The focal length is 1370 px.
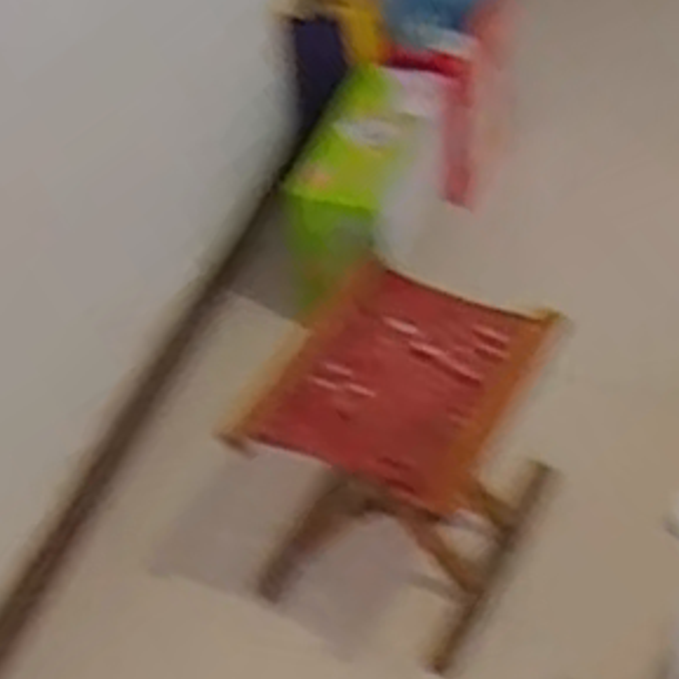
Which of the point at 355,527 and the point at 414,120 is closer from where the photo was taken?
the point at 355,527

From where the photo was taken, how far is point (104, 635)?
1707mm

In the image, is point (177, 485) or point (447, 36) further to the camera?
point (447, 36)

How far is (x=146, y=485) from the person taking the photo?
1.81 metres

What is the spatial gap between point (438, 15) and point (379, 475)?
0.98 meters

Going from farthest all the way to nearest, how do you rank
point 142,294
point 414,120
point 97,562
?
1. point 414,120
2. point 97,562
3. point 142,294

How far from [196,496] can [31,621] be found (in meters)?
0.25

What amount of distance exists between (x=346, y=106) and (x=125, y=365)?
1.990 feet

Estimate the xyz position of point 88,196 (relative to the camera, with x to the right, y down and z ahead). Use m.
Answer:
(-0.275, -0.157, 1.493)

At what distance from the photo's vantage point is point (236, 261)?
208.1 cm

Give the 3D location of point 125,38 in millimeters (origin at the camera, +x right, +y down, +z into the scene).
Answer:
(-207, -291, 1312)

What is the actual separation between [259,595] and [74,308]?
1.463 ft

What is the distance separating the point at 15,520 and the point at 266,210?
700 mm

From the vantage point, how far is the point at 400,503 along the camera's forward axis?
4.655ft

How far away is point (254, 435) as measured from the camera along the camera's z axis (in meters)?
1.44

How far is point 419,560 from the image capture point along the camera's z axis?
5.468 feet

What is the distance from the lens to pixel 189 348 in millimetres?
2028

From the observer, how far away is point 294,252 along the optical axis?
1.99 meters

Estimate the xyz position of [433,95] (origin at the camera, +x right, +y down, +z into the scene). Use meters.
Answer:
(0.138, -0.358, 1.990)

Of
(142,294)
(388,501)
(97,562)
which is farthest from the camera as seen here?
(97,562)

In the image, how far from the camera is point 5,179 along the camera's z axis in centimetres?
131.0

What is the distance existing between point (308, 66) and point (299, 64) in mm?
17

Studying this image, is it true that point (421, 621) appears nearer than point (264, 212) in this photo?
Yes
